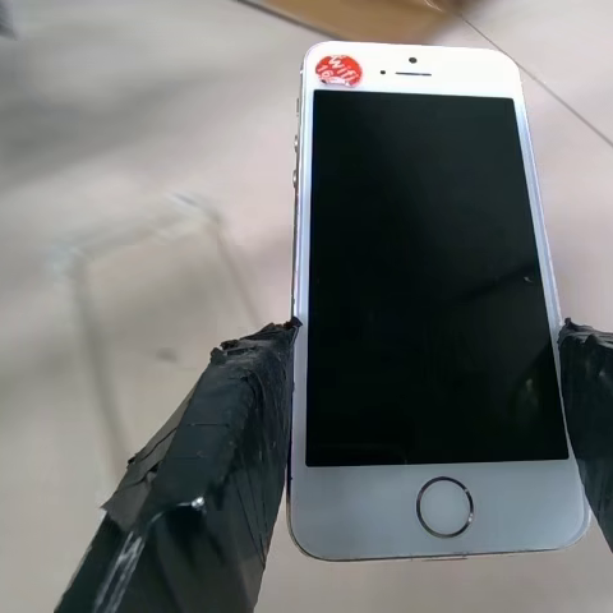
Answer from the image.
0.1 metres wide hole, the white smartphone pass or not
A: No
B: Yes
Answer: B
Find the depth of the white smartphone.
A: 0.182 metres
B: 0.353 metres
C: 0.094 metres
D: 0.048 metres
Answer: C
